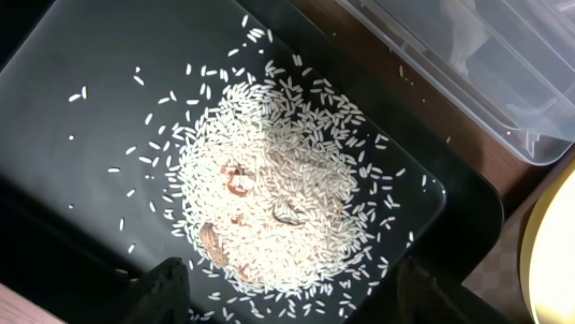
point 476,150 depth:
22.1 cm
point 259,124 depth from viewpoint:
19.9 cm
point 407,93 range from camera:
20.9 cm
measured depth of point 329,266:
22.0 cm
point 94,260 distance from lens:
20.6 cm
spatial distance point 259,124 to point 372,286:
12.8 cm
point 372,286 depth value:
22.7 cm
